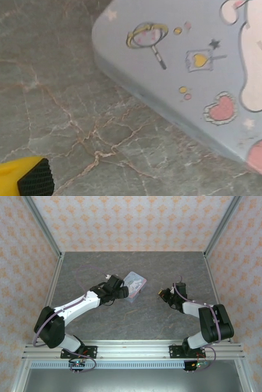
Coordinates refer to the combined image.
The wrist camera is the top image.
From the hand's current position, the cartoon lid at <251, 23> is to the right.
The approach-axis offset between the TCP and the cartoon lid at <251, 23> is 9.0 centimetres.
